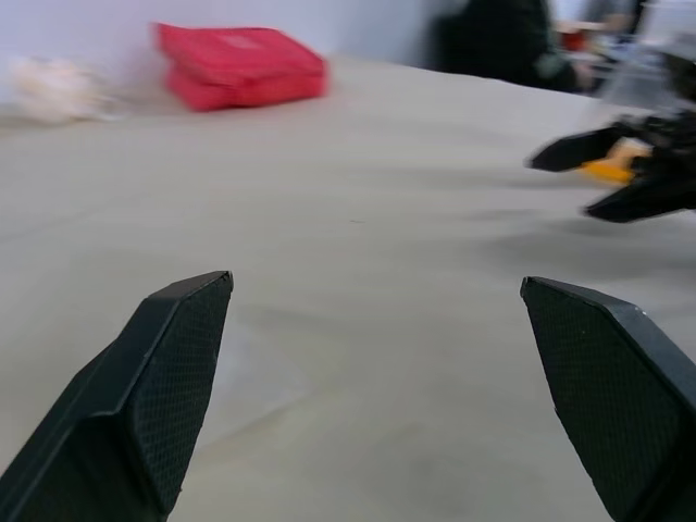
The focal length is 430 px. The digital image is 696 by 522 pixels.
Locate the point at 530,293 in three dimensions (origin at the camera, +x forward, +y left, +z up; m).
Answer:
(0.101, -0.043, -0.007)

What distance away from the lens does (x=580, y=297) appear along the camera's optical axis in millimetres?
80

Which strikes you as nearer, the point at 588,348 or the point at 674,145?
the point at 588,348

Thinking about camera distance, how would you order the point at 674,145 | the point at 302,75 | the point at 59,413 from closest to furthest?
1. the point at 59,413
2. the point at 674,145
3. the point at 302,75

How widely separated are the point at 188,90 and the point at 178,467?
2.186ft

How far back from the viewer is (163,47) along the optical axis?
0.652 meters

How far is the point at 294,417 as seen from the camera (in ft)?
0.609

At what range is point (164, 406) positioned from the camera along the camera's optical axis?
65 millimetres

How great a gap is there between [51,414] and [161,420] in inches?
0.56

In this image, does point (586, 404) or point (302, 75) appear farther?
point (302, 75)

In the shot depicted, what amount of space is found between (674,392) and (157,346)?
7.4 cm

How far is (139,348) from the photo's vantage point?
0.209 feet

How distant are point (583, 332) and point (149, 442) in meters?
0.074

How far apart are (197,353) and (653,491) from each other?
2.95 inches

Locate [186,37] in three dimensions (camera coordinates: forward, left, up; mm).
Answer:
(639, 243, 338)

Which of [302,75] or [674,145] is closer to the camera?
[674,145]

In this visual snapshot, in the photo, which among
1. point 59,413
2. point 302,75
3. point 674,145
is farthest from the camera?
point 302,75

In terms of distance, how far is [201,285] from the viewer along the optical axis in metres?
0.086

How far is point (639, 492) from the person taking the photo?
0.205 feet

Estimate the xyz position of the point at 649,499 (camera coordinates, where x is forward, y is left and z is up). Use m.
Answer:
(0.061, -0.043, -0.034)

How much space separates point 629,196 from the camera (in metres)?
0.287

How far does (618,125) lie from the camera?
1.110 feet

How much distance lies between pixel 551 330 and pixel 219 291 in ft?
0.235
